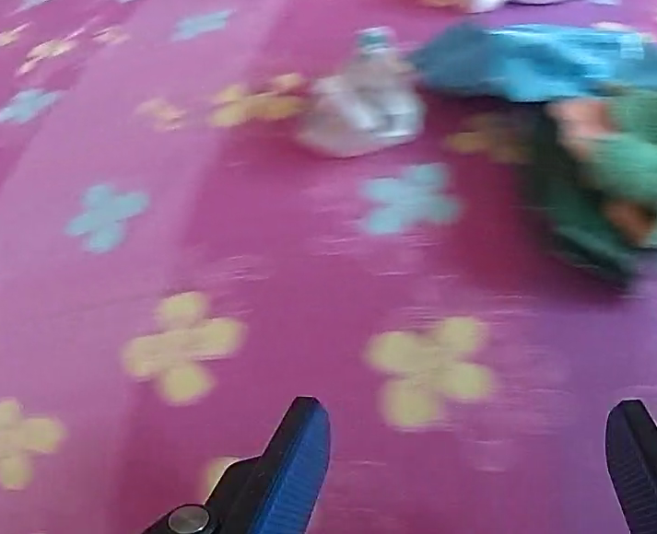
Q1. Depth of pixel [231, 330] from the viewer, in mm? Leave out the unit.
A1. 185

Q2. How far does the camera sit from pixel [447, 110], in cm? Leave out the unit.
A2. 25.0

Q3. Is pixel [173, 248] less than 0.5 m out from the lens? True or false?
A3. True

